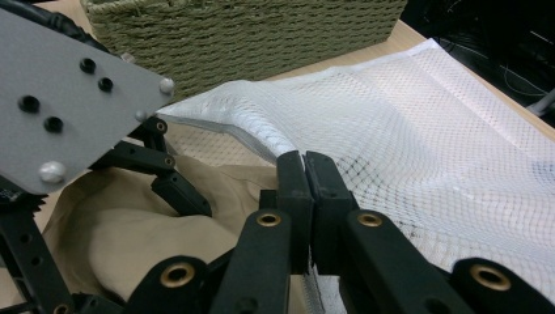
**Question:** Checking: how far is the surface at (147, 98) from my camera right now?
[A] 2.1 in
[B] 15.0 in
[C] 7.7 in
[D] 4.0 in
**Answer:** [D]

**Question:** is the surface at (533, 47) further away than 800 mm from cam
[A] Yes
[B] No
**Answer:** [A]

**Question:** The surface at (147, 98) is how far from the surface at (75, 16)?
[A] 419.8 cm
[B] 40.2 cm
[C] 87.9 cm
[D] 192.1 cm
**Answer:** [B]

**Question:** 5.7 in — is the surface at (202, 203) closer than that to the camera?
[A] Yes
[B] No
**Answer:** [B]

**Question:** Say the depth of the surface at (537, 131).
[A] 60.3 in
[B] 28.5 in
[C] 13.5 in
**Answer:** [C]

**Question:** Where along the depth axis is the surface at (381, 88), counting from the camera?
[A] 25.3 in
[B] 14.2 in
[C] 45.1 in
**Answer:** [B]

